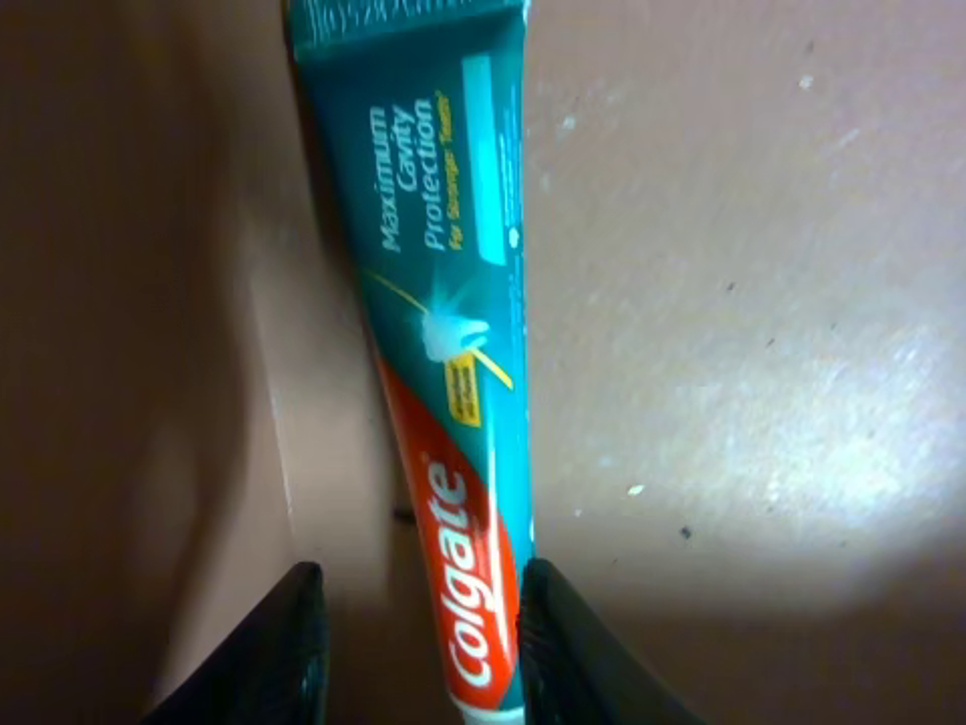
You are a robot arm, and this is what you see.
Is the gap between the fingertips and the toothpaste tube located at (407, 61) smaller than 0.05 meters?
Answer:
Nope.
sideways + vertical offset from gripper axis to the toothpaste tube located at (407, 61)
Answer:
Left by 0.002 meters; up by 0.070 meters.
